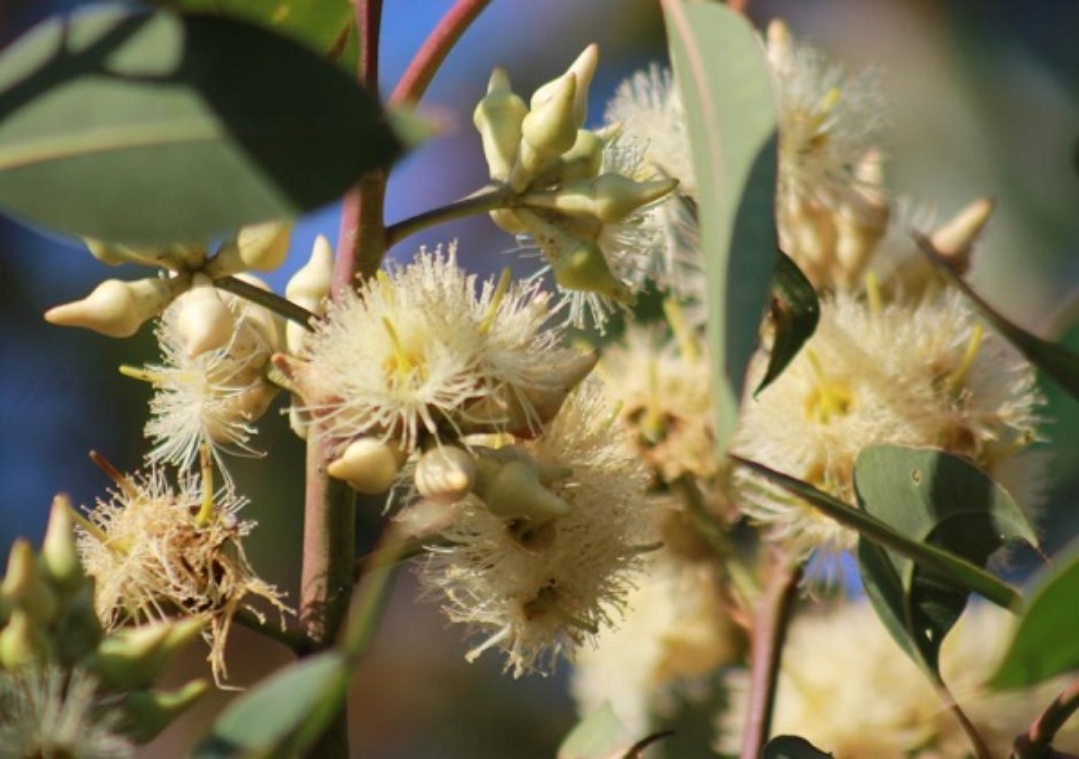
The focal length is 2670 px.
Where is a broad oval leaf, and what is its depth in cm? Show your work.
Location: (936, 522)
Edge pixels: (918, 662), (936, 450)
Span in pixels = sqrt((936 - 918)**2 + (662 - 450)**2) = 213 px
True span ~ 2.5 cm
Depth = focal length * true span / span in pixels = 2670 * 2.5 / 213 = 31.3 cm
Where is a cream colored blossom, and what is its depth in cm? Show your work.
Location: (883, 405)
Edge pixels: (736, 481), (1016, 355)
Span in pixels = sqrt((1016 - 736)**2 + (481 - 355)**2) = 307 px
True span ~ 4.0 cm
Depth = focal length * true span / span in pixels = 2670 * 4.0 / 307 = 34.8 cm
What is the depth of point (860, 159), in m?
0.380
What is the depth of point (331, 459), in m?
0.302
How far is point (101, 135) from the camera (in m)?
0.264
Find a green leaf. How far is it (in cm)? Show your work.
Location: (894, 536)
Edge pixels: (729, 454), (1020, 605)
Span in pixels = sqrt((1020 - 729)**2 + (605 - 454)**2) = 328 px
True span ~ 3.6 cm
Depth = focal length * true span / span in pixels = 2670 * 3.6 / 328 = 29.3 cm
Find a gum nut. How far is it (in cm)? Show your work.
Location: (119, 304)
Edge pixels: (49, 322), (189, 283)
Span in pixels = sqrt((189 - 49)**2 + (322 - 283)**2) = 145 px
True span ~ 1.6 cm
Depth = focal length * true span / span in pixels = 2670 * 1.6 / 145 = 29.5 cm
